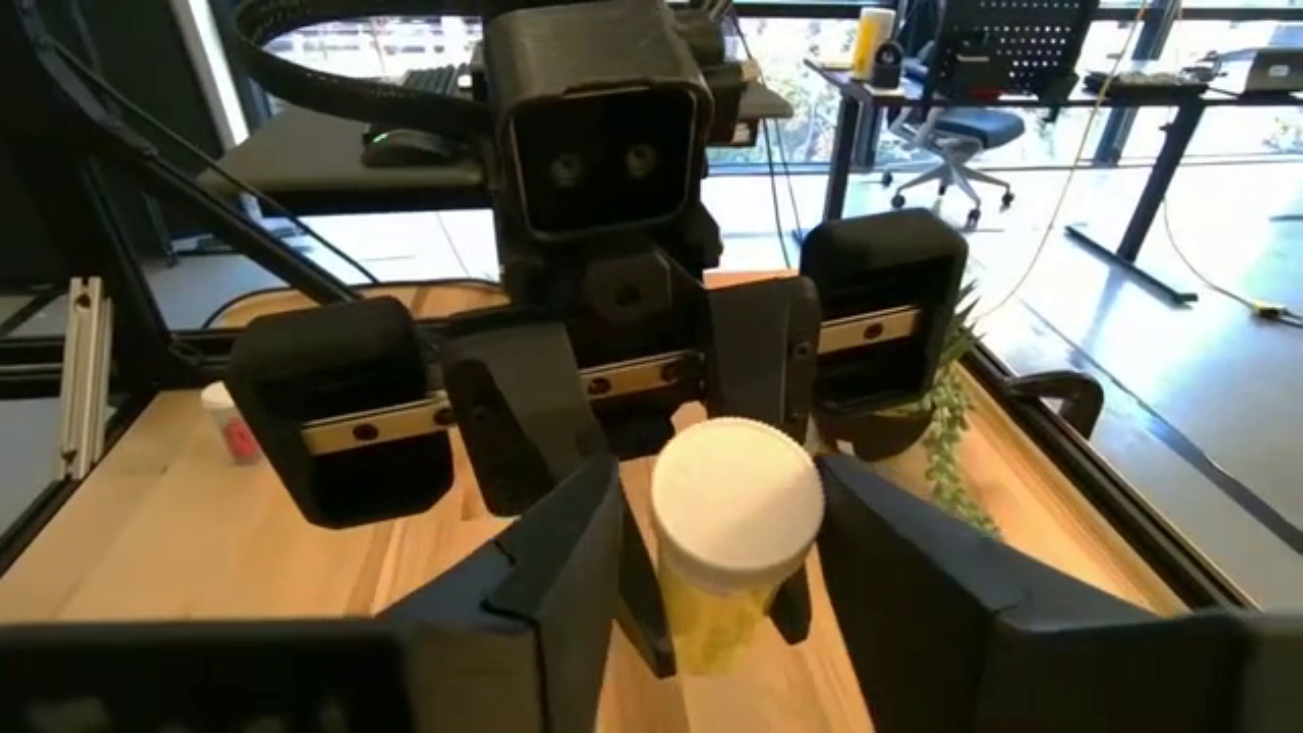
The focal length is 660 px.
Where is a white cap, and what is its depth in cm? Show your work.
Location: (735, 477)
Endpoints: (652, 504), (823, 504)
Size in the image = 823 − 652 = 171 px
Physical size ≈ 2.6 cm
Distance from the camera = focal length × physical size ÷ size in the image = 660 × 2.6 ÷ 171 = 10.0 cm
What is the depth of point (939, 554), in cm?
7.0
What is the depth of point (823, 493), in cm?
9.9
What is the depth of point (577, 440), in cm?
15.9
